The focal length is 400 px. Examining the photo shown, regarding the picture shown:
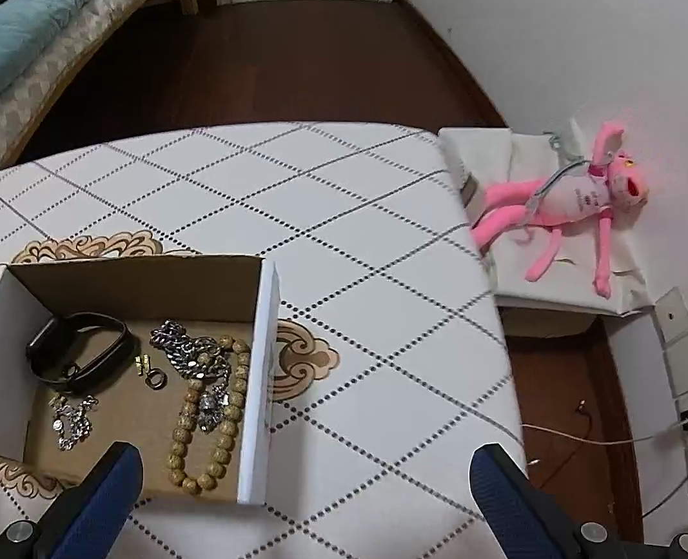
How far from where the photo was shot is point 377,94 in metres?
1.218

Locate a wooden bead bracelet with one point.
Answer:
[206,431]

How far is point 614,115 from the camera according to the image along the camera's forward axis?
1.990 feet

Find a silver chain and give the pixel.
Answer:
(186, 352)

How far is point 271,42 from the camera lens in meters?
1.404

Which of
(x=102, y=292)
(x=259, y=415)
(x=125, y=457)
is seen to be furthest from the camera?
(x=102, y=292)

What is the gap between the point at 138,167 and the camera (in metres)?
0.330

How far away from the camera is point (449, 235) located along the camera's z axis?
30.8cm

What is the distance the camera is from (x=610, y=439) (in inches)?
25.17

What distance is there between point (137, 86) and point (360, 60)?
32.55 inches

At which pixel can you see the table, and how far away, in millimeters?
(361,294), 273 millimeters

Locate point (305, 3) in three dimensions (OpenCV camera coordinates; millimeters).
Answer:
(-154, -1468, 1725)

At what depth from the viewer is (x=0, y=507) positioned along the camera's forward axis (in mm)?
160

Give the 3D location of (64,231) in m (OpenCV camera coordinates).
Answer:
(-0.242, -0.051, 0.286)

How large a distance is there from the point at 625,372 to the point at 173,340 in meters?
0.794

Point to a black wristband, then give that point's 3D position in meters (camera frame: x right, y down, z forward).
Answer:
(80, 349), at (-0.182, 0.044, 0.229)

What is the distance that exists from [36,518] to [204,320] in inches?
7.20

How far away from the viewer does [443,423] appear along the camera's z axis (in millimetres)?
229

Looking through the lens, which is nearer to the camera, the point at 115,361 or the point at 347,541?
the point at 347,541

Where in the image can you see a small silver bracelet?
(71, 420)

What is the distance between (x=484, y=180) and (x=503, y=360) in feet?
1.815

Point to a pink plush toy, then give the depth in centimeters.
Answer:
(571, 199), 63.1 centimeters

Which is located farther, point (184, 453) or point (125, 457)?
point (184, 453)
